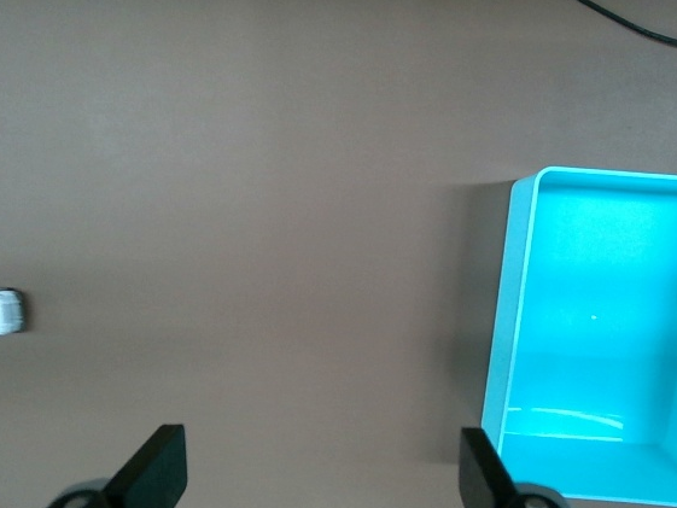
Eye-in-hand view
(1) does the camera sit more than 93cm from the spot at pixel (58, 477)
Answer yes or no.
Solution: No
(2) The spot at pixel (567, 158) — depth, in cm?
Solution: 49.7cm
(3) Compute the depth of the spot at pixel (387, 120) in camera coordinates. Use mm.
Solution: 503mm
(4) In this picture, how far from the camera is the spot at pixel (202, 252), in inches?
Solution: 21.1in
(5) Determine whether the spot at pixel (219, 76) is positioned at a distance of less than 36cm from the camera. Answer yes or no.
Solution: No
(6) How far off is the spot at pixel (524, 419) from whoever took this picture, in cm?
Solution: 53.7cm
